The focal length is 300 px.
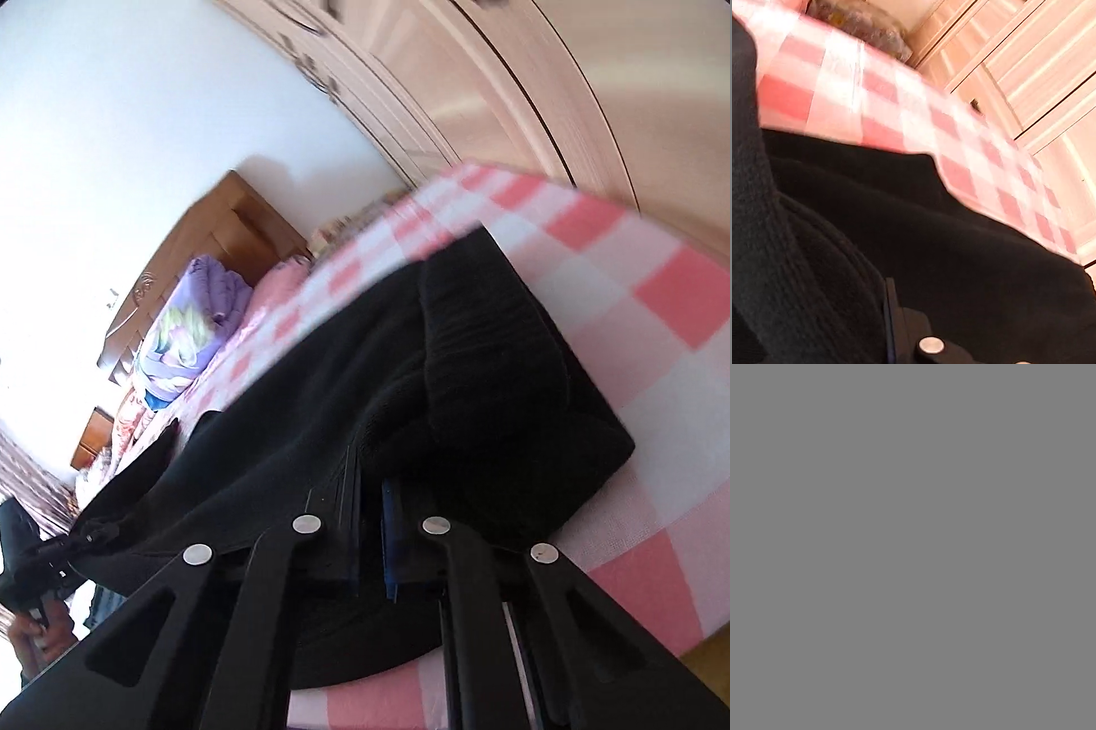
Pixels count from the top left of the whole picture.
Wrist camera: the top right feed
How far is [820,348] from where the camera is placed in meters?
0.056

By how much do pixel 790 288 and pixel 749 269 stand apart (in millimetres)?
11

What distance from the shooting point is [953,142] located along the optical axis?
1.376 feet

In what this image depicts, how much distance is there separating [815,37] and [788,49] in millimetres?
71

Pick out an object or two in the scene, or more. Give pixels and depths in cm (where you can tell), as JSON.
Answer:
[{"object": "pink checked bedsheet", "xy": [896, 99], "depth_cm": 38.6}, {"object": "black pants", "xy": [969, 245]}]

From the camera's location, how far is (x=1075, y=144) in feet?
2.119

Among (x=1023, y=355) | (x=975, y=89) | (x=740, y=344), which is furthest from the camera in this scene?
(x=975, y=89)

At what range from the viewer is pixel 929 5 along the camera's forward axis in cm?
156.4

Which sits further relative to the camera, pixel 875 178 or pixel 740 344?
pixel 875 178

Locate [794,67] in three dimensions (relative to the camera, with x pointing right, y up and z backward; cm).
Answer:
(-12.4, 12.7, -29.0)

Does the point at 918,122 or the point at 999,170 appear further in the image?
the point at 999,170

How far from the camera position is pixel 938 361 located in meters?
0.068

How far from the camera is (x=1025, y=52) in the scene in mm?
873

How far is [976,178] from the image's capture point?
1.314 ft

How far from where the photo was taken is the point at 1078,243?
561 mm

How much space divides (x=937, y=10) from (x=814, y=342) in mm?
1770

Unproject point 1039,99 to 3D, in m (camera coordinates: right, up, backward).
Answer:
(0.359, 0.239, -0.779)

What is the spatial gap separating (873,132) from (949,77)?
0.975m
